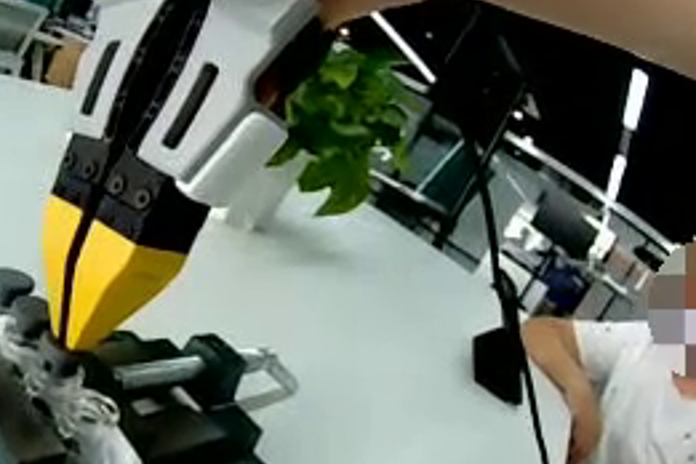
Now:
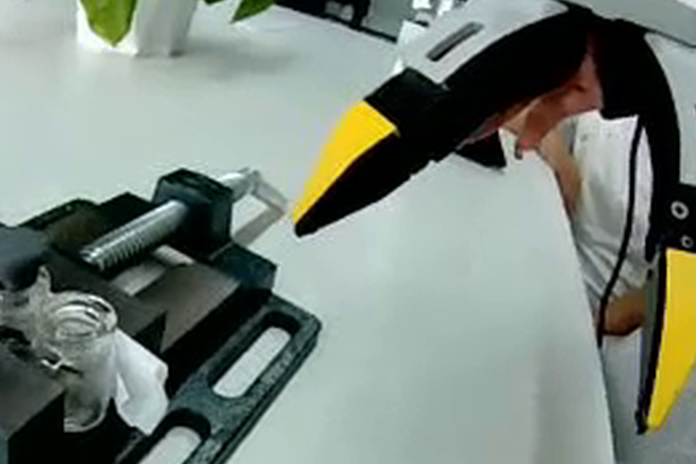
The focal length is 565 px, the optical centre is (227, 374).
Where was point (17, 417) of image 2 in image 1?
[29, 453]
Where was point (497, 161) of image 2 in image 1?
[514, 396]
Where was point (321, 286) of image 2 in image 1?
[300, 462]
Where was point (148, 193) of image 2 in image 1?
[181, 344]
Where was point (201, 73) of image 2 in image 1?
[273, 254]
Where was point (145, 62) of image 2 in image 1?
[228, 230]
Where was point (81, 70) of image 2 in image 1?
hidden
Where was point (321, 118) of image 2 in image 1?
[363, 324]
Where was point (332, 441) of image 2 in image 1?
out of view
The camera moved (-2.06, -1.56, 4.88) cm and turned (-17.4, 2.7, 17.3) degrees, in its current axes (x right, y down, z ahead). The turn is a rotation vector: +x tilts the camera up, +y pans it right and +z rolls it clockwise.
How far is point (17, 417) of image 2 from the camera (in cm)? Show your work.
Match in image 1: (29, 453)
Lens distortion: too large to triangulate
Estimated depth ≈ 11.6 cm
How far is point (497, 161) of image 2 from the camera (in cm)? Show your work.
Match in image 1: (514, 396)
Lens distortion: too large to triangulate
Estimated depth ≈ 57.1 cm
